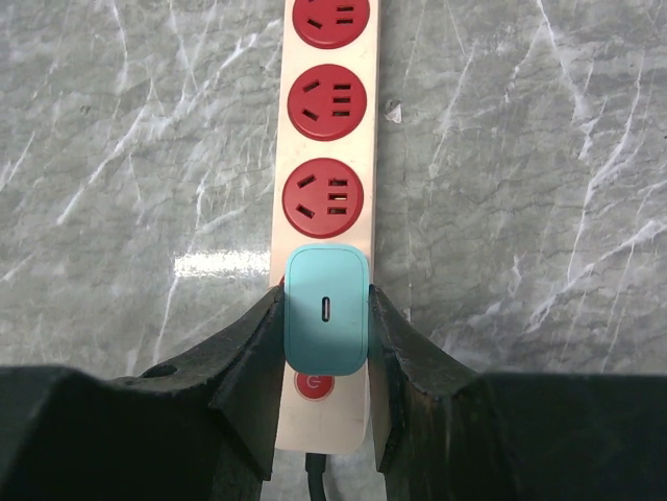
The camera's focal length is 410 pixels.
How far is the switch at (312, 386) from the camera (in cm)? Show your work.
True size ≈ 1.6 cm
Opposite edges: (295, 385), (331, 389)
Apparent size = √((331 − 295)² + (389 − 385)²) = 36 px
Distance = focal length × true size ÷ apparent size = 410 × 1.6 ÷ 36 = 18.2 cm
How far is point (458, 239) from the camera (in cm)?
20.5
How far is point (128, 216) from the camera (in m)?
0.22
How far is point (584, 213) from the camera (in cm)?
20.0
